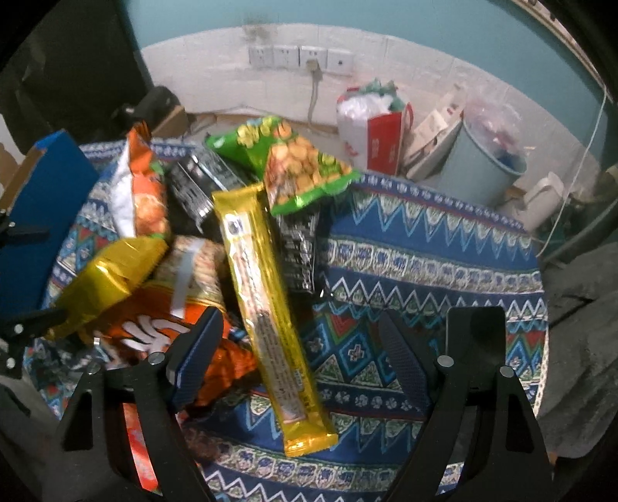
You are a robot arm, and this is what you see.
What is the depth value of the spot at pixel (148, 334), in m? From the lens, the spot at pixel (148, 334) is about 0.131 metres away.
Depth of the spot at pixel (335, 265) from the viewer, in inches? The spot at pixel (335, 265) lies at roughly 8.4 inches from the camera.
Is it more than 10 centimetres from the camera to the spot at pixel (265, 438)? Yes
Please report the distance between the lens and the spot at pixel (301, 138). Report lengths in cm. The camera is separated from the spot at pixel (301, 138) by 17.6 centimetres.
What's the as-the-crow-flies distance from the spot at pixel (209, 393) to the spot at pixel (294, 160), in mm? The spot at pixel (294, 160) lies at a distance from the spot at pixel (209, 393) of about 183 millimetres.
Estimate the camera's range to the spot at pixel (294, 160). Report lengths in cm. From where the picture was taken, the spot at pixel (294, 160) is about 17.2 centimetres away.
